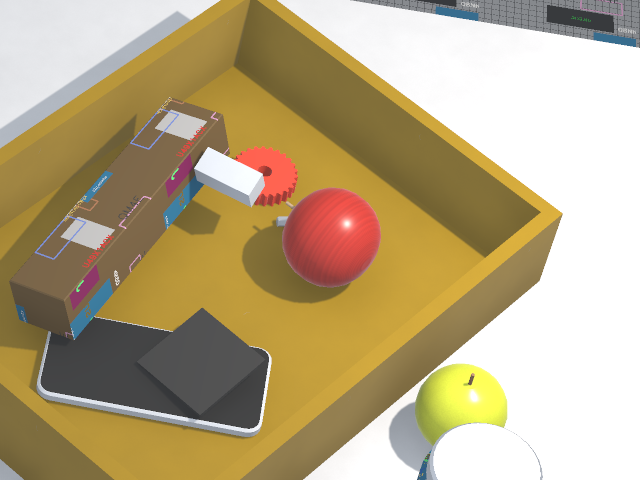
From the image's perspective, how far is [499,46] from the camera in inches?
84.96

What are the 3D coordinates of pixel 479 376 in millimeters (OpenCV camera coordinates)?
(107, 92, 1866)

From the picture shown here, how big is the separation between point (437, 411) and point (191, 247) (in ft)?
0.763

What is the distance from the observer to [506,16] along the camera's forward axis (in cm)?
326.7

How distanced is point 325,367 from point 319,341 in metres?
0.023

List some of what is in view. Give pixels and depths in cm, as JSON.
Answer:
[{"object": "block", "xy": [229, 177], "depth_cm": 194.2}, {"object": "gear", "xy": [273, 173], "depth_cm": 201.3}]

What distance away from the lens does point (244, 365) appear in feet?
6.161

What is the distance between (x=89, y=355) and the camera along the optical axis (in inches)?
74.09

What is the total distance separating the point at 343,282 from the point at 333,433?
13.6 centimetres

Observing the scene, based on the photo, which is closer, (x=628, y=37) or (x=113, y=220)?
(x=113, y=220)

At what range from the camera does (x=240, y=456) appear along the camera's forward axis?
1858 mm

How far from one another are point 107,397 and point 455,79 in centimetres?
42.8

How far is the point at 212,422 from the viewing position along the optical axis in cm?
186.2

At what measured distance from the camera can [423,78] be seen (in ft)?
6.961

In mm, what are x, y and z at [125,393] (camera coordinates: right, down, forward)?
(-131, 103, 1866)

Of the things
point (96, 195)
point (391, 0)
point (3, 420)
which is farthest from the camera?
point (391, 0)

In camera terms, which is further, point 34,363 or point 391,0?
point 391,0

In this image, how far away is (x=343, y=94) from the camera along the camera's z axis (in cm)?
202.9
